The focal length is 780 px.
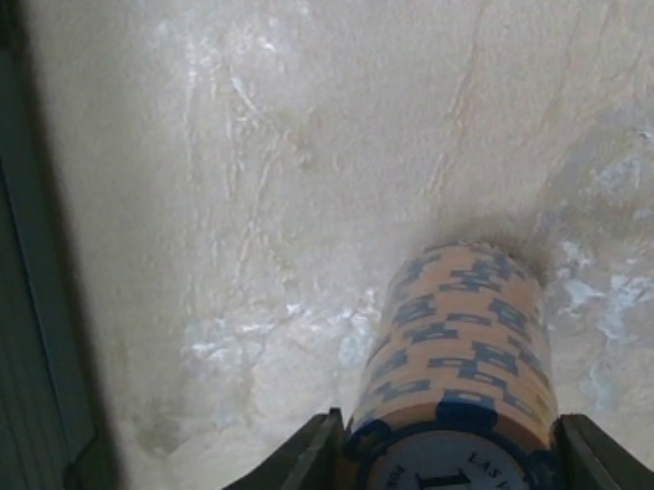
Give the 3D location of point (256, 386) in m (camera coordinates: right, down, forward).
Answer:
(-0.019, 0.041, 0.234)

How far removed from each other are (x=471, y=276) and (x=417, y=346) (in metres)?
0.032

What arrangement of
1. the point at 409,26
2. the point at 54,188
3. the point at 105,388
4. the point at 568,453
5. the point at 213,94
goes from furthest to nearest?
the point at 105,388, the point at 54,188, the point at 213,94, the point at 409,26, the point at 568,453

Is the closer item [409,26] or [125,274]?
[409,26]

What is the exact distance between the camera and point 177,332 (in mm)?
235

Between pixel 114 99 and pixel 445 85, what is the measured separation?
86 millimetres

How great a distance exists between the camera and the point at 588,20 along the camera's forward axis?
17.2cm

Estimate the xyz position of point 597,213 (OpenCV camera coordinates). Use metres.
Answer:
(0.067, -0.008, 0.187)

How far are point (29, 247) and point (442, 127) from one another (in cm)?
11.0

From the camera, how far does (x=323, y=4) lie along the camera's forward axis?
0.189 meters

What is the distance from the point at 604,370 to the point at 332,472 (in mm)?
106

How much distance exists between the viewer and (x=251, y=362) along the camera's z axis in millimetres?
232

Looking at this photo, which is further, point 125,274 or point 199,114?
point 125,274

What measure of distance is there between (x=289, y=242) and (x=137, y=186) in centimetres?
4.3

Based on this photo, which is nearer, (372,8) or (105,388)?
(372,8)

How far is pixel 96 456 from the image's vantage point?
0.246m

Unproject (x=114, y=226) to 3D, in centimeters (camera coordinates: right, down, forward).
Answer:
(-5.7, -0.5, 22.7)

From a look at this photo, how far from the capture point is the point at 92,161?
0.726 ft

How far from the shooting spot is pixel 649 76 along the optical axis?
0.172 meters

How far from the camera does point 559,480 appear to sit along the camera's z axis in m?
0.125

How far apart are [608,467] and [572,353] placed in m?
0.104

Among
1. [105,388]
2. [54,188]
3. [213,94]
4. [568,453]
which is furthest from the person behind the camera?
[105,388]

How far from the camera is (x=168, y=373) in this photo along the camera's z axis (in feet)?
0.790
